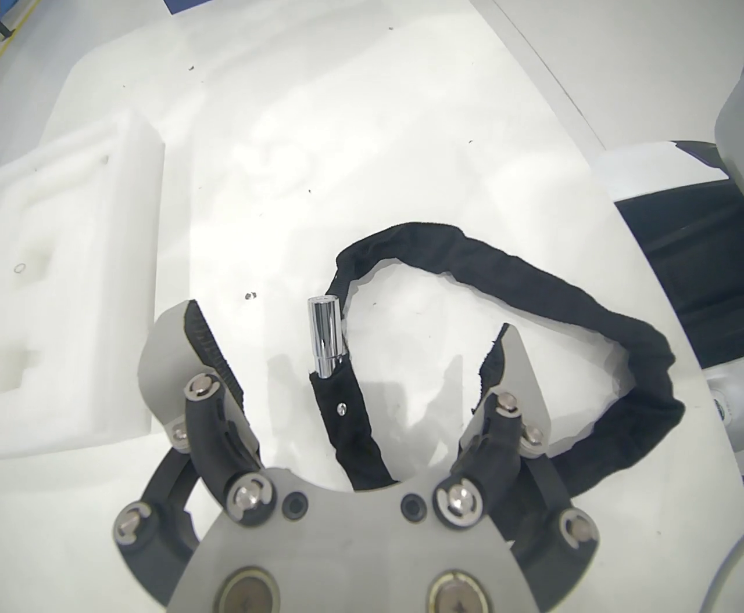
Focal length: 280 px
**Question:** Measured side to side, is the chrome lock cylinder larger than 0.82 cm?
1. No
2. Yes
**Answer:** 2

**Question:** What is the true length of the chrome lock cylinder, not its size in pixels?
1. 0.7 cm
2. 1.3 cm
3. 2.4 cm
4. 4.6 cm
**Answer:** 4

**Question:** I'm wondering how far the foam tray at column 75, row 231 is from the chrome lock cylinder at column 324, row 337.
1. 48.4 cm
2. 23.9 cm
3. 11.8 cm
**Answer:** 2

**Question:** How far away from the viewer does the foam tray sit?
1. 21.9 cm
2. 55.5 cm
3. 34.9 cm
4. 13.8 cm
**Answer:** 1

